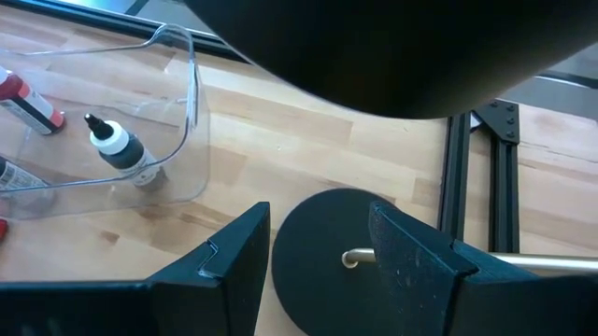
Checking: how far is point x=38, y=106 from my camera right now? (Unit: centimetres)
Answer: 35.2 cm or so.
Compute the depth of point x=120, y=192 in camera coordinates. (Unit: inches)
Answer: Estimated at 13.6 in.
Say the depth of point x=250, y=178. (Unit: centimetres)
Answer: I'd estimate 35.9 cm.
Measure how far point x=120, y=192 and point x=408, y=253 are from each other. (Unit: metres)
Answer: It's about 0.354 m.
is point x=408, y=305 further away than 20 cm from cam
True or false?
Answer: false
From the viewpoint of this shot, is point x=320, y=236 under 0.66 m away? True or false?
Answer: true
